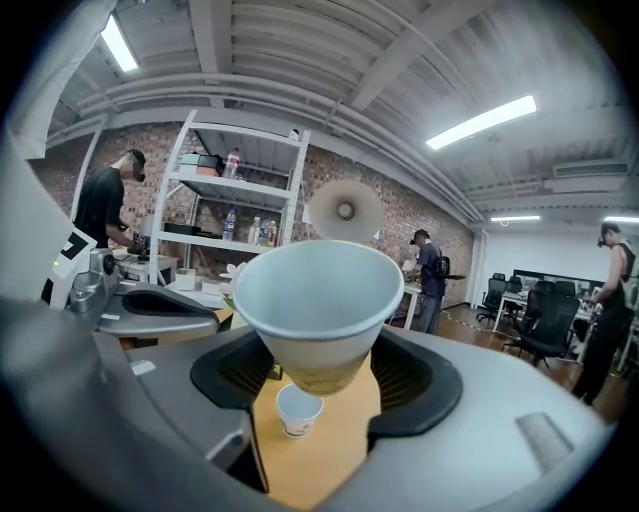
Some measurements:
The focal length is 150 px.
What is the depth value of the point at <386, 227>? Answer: I'd estimate 2.10 m.
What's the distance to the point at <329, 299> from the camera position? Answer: Roughly 0.10 m.
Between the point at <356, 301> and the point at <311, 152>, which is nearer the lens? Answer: The closer one is the point at <356, 301>.
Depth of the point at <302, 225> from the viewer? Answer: I'd estimate 1.67 m.
